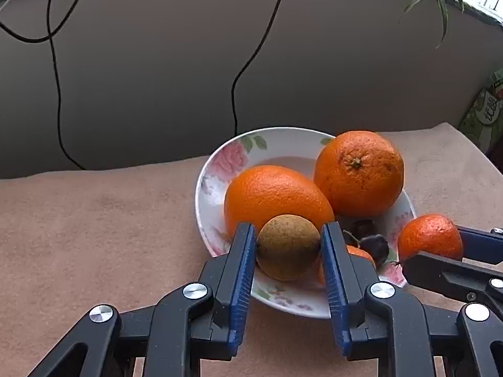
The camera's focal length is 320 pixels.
Input: Which way should the peach cloth located at (91, 243) be pushed to move it toward the nearest side edge of the photo, left or right?
Output: Left.
Input: If the image were cropped to keep only x < width / 2, would the part of the peach cloth located at (91, 243) be cut out?
Output: No.
